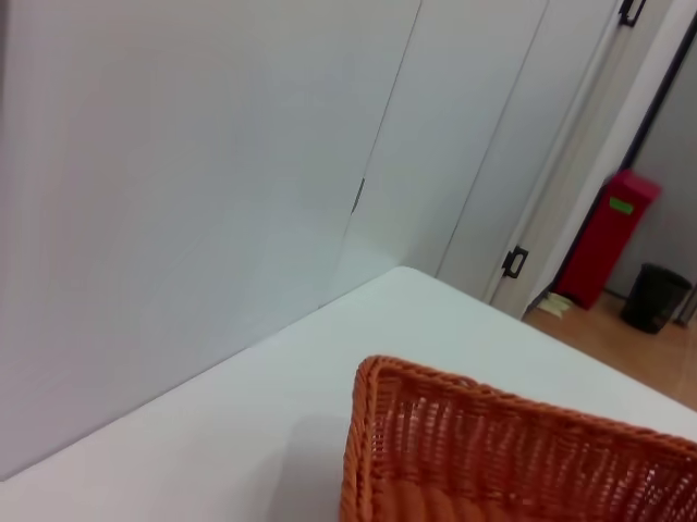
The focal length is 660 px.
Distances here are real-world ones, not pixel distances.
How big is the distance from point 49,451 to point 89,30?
277 millimetres

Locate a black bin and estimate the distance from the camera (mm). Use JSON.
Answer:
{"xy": [657, 296], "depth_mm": 3309}

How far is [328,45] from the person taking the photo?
480 millimetres

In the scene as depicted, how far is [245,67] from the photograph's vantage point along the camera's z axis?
41.2cm

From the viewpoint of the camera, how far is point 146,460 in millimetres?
466

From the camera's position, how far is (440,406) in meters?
0.486

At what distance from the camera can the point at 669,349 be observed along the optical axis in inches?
126.27

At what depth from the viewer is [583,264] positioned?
3348 mm

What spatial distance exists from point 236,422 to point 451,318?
1.179 feet

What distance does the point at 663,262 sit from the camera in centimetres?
344.4

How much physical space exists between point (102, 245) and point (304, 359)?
28.9cm

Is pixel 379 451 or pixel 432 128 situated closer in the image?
pixel 379 451

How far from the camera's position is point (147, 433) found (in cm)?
48.7

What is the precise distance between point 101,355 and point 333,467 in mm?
194

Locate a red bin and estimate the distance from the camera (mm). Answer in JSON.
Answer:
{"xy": [610, 235], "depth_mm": 3254}

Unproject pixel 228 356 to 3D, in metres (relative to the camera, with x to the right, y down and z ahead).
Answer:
(-0.100, 0.082, 0.591)

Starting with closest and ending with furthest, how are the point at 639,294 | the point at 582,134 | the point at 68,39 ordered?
1. the point at 68,39
2. the point at 582,134
3. the point at 639,294

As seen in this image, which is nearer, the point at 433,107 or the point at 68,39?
the point at 68,39

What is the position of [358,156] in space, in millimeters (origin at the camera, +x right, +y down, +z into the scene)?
(16, -101, 620)
